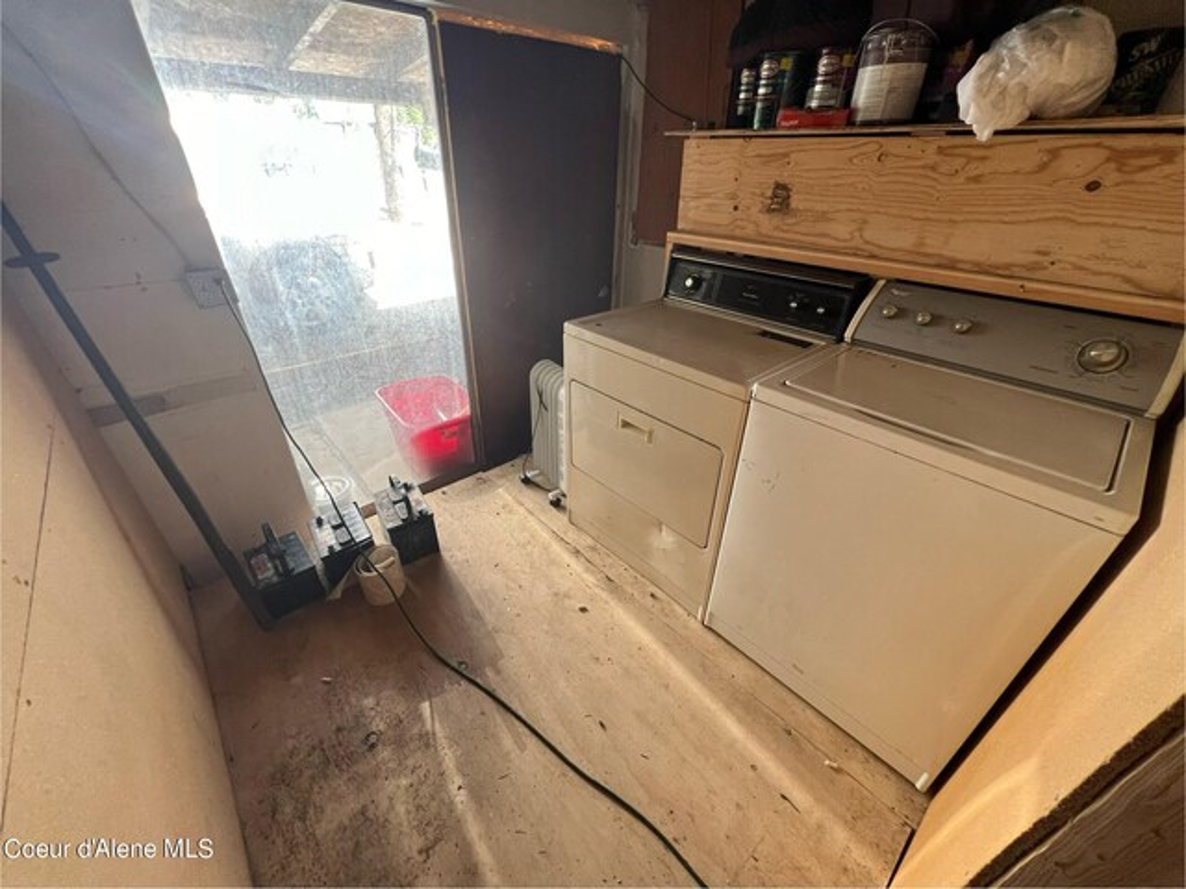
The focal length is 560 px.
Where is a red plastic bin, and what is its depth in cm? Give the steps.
Pixel: (428, 423)
Opposite edges: (406, 380), (453, 467)
Size in pixels = sqrt((453 - 406)^2 + (467 - 380)^2) = 99 px
True size ≈ 37.7 cm
Depth = focal length * true size / size in pixels = 560 * 37.7 / 99 = 213.3 cm
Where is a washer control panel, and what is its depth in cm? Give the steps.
Pixel: (1027, 341)
Opposite edges: (868, 312), (1179, 371)
Size in pixels = sqrt((1179 - 868)^2 + (371 - 312)^2) = 317 px
True size ≈ 65.7 cm
Depth = focal length * true size / size in pixels = 560 * 65.7 / 317 = 116.1 cm
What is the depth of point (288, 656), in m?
1.56
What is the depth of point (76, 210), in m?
1.26
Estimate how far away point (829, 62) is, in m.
1.34
